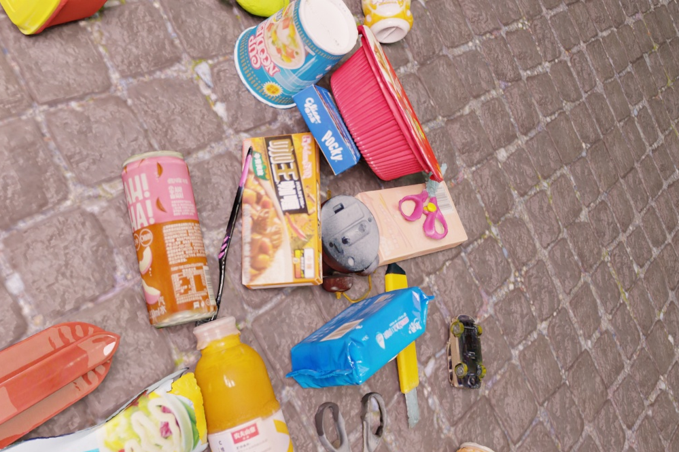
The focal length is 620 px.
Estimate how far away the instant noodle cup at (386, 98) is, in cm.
70.0
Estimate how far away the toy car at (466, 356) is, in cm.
76.5
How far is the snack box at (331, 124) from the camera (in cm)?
65.1
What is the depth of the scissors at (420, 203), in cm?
76.3
